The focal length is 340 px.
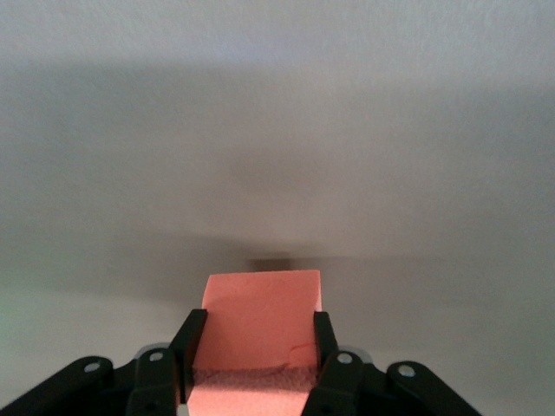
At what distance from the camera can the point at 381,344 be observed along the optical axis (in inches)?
8.99

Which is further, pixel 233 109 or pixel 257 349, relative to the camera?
pixel 233 109

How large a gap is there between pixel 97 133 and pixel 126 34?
53mm

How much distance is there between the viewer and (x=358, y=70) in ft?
0.49

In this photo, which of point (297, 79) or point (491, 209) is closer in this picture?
point (297, 79)

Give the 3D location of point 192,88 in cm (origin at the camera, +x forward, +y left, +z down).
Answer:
(16.0, 4.2, -5.9)

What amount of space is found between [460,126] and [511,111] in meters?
0.02

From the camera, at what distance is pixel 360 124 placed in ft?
0.53

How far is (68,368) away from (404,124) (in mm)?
166

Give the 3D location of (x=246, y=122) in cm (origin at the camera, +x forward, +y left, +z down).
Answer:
(16.6, 1.7, -4.4)

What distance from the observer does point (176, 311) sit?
23.2 cm

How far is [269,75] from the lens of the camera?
15.5cm

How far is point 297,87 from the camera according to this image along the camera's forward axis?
15.6 centimetres

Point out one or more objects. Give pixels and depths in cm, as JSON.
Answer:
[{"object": "orange cube", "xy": [260, 319], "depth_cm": 15.3}]

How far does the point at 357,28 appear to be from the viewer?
0.469 feet

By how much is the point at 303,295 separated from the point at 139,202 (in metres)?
0.11

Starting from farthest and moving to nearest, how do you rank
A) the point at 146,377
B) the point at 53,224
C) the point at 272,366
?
the point at 53,224 > the point at 272,366 > the point at 146,377

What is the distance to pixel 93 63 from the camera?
158mm
